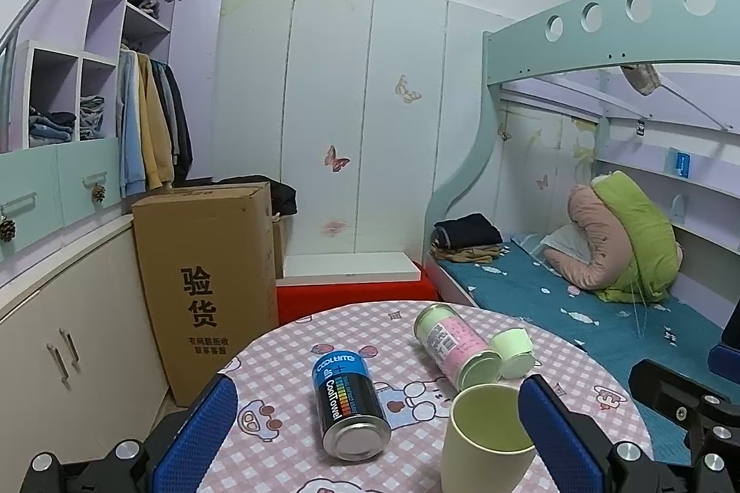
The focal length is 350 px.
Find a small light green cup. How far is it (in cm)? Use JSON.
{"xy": [511, 352], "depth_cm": 42.9}
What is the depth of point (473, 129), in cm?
175.0
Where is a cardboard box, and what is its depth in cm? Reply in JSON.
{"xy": [209, 284], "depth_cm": 107.9}
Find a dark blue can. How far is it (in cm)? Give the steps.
Position in the image: (349, 405)
Edge pixels: (317, 411), (380, 401)
Size in pixels = √((380 − 317)² + (411 − 401)²) = 64 px
Real size ≈ 6.1 cm
Distance = focal length × real size ÷ size in pixels = 350 × 6.1 ÷ 64 = 33.4 cm
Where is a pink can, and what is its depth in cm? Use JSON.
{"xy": [455, 344], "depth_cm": 41.7}
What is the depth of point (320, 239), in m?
1.846
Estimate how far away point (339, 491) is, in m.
0.283
